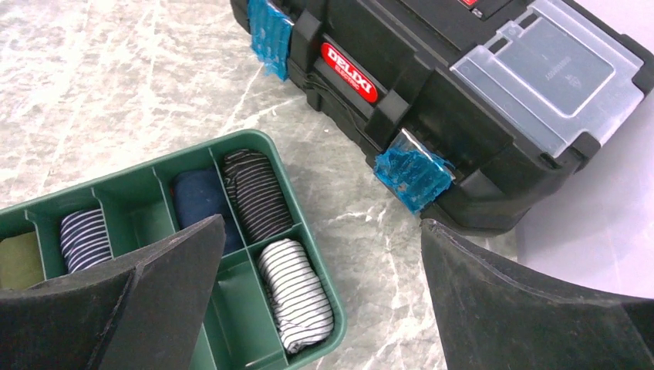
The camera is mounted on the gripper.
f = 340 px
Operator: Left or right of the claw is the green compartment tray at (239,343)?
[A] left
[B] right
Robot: A
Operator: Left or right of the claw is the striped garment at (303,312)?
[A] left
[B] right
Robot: A
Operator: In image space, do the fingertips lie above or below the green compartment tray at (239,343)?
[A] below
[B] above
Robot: B
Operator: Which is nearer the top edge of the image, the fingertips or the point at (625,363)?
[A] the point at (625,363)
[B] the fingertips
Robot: B
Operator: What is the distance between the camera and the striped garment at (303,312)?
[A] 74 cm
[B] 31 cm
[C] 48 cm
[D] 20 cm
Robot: B
